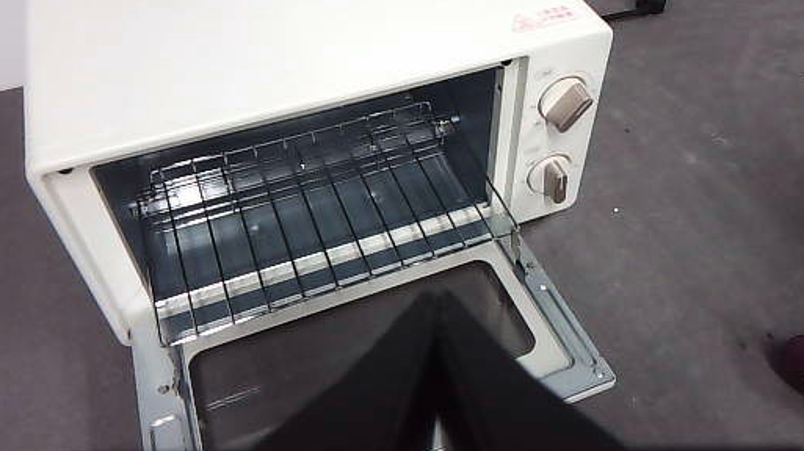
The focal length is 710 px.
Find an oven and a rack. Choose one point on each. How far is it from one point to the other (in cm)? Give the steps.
Oven: pixel (295, 132), depth ≈ 61.2 cm
Rack: pixel (257, 229), depth ≈ 57.5 cm
Gap in the image plane ≈ 8.4 cm
Depth gap = 61.2 - 57.5 = 3.7 cm
Distance = √(gap in the image plane² + depth gap²) = √(8.4² + 3.7²) = 9.2 cm
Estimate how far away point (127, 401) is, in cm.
50.0
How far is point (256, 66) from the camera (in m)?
0.431
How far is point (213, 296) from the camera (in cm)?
50.5
